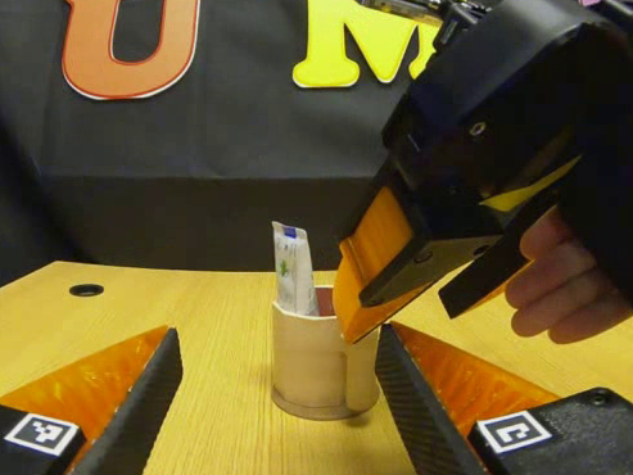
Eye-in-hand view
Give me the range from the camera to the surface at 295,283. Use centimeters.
29.1 cm

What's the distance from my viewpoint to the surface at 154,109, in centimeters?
58.2 cm

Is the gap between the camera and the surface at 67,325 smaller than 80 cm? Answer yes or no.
Yes

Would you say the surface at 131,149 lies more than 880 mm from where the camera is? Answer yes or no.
No

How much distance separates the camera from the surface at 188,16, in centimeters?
56.1 cm

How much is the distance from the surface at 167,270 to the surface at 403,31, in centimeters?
60.9 cm

